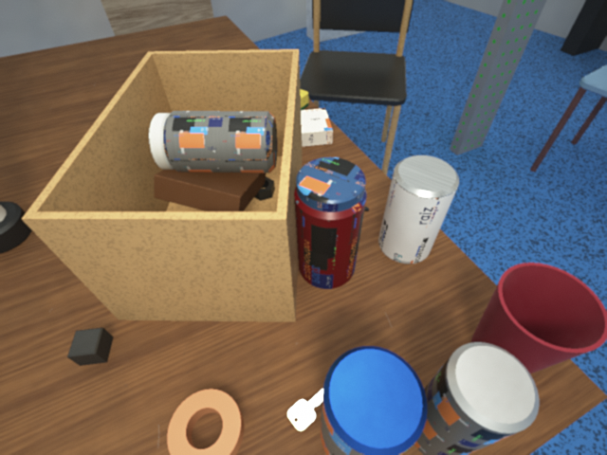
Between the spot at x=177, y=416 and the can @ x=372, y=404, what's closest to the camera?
the can @ x=372, y=404

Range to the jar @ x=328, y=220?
0.309 metres

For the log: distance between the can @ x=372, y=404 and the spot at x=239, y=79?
0.428 metres

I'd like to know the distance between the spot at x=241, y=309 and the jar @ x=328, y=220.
0.138 metres

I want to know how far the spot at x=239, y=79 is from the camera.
0.472 metres

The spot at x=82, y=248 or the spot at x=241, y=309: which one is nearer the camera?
the spot at x=82, y=248

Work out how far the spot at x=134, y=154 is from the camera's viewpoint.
0.405 metres

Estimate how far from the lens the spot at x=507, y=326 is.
0.276 metres

